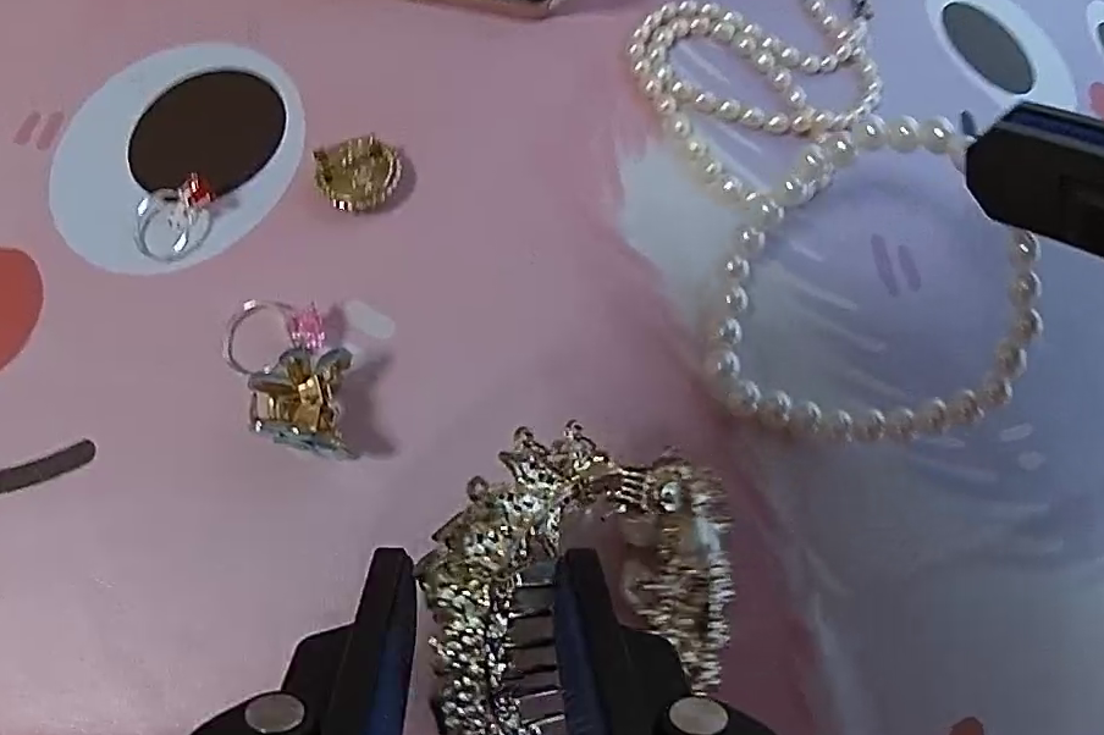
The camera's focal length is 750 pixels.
Q: Suppose a haze effect is added that grows stronger toward the bottom of the picture; which of the comb or the charm looks hazier?
A. the comb
B. the charm
A: A. the comb
Q: To widen the gap between the comb and the charm by nudging only the charm, which side of the charm do you touch, left or right, in the camera's view?
A. right
B. left
A: A. right
Q: With zero at the image's left edge, would a horizontal ruler reading at the charm exceed one at the comb?
A. yes
B. no
A: B. no
